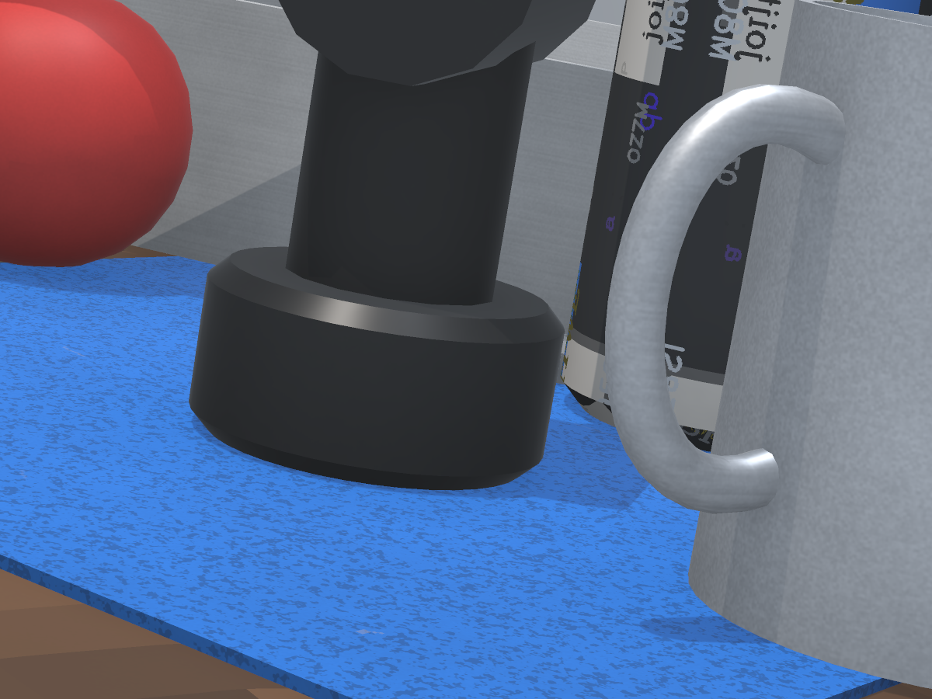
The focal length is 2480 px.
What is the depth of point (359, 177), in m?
0.488
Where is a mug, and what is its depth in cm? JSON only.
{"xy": [804, 347], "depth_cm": 41.8}
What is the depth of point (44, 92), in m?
0.617
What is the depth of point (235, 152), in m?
0.702
